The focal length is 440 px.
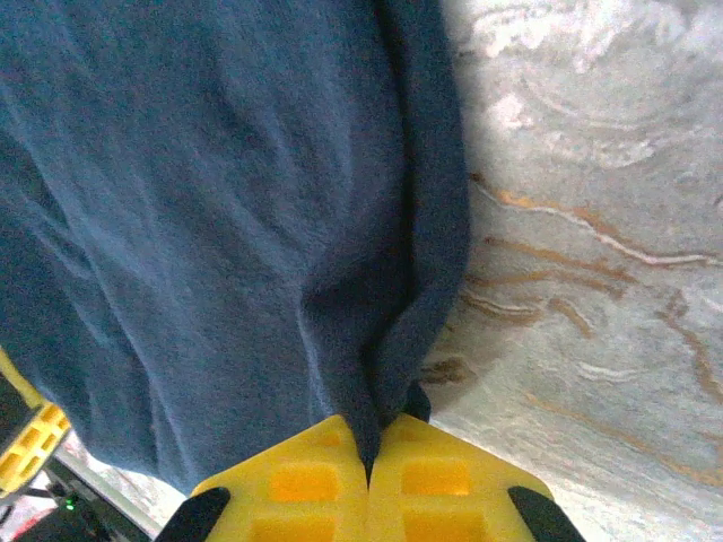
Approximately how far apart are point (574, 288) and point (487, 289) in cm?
1.5

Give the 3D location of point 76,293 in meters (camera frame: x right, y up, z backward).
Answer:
(-0.111, -0.008, -0.170)

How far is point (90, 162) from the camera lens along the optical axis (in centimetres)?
12.6

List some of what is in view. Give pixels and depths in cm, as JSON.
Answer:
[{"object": "navy garment", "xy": [203, 203], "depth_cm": 10.6}]

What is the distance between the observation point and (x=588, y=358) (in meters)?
0.073

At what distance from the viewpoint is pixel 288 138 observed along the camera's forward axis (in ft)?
0.284

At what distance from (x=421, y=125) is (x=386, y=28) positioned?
0.016 metres

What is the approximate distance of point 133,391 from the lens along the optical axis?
0.169 metres

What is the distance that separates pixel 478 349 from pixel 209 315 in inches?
2.84

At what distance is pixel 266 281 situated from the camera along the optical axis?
10.5 cm

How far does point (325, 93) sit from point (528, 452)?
8.0 cm

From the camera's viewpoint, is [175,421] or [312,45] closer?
[312,45]

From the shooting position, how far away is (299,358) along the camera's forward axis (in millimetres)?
109

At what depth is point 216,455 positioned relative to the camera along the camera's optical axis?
0.143 metres

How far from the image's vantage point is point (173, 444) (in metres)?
0.161

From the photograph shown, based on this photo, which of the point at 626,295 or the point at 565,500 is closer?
the point at 626,295

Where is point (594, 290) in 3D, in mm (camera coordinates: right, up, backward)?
(36, -3, -68)

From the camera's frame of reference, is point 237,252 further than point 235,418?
No
